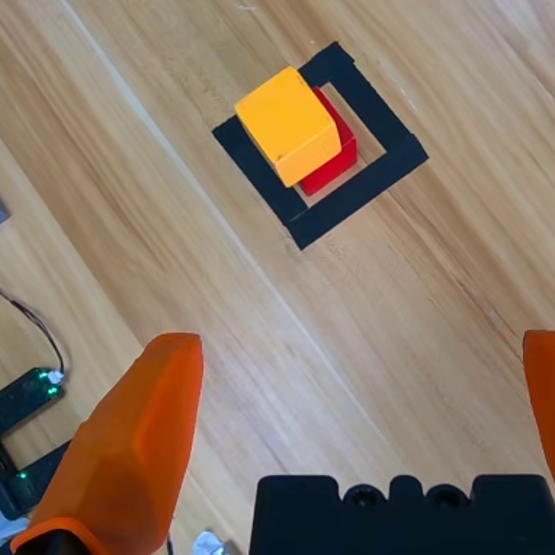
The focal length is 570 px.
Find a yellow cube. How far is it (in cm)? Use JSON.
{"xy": [285, 118], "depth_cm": 29.1}
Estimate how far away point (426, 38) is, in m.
0.374
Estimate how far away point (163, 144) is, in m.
0.378
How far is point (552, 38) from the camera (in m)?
0.369
